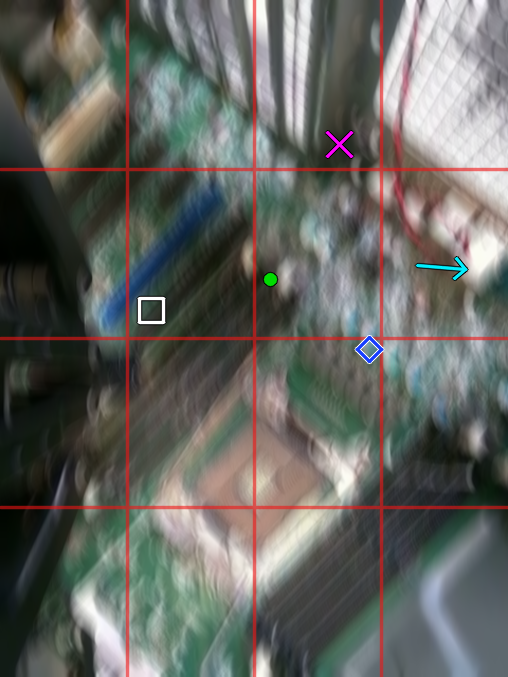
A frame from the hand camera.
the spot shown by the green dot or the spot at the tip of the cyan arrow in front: The spot at the tip of the cyan arrow
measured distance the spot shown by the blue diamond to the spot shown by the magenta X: 11 cm
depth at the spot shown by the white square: 21 cm
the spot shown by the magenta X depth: 21 cm
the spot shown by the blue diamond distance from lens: 21 cm
